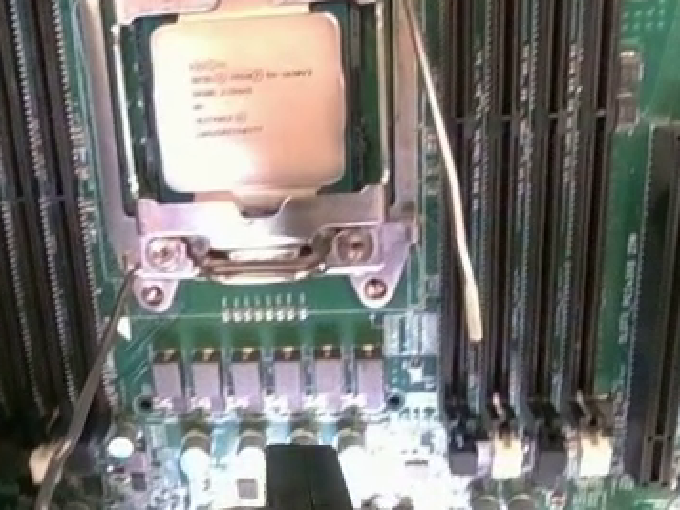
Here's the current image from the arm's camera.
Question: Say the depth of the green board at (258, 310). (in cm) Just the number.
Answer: 19.0

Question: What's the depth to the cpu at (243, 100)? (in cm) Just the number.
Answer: 16.7

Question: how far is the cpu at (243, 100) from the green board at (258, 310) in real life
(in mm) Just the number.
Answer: 54

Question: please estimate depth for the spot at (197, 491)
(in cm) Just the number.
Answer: 20.7

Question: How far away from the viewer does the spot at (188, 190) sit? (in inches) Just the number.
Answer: 6.8

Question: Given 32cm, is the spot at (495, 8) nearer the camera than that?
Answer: yes

